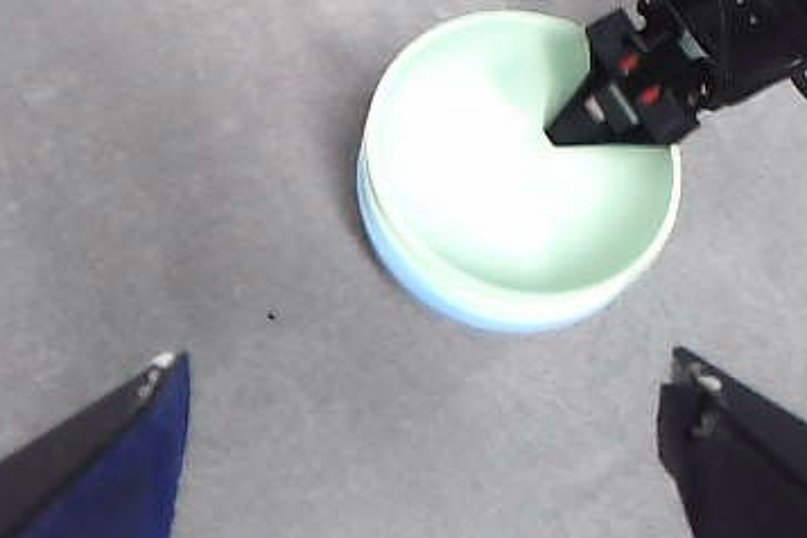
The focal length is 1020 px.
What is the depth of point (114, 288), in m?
0.483
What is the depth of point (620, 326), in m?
0.500
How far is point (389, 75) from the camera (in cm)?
46.3
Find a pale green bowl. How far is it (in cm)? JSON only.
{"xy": [514, 233], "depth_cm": 46.7}
